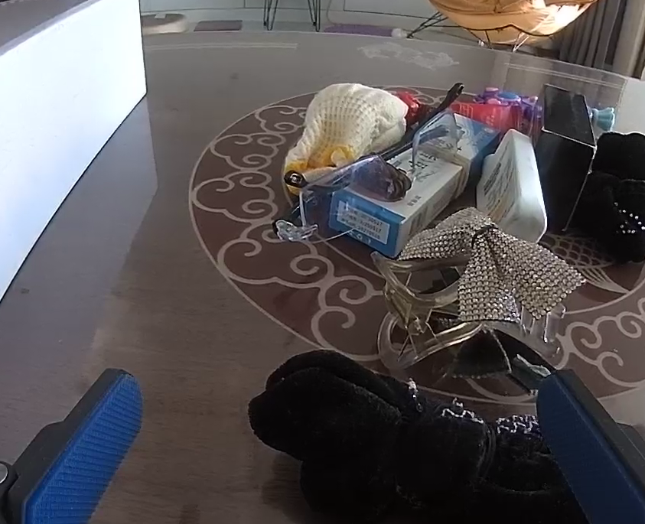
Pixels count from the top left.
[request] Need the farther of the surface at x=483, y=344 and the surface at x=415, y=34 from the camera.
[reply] Farther: the surface at x=415, y=34
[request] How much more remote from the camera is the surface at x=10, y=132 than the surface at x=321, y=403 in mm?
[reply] 61 mm, approximately.
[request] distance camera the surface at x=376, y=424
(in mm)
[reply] That's 113 mm.
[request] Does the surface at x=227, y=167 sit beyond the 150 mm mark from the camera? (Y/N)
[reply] Y
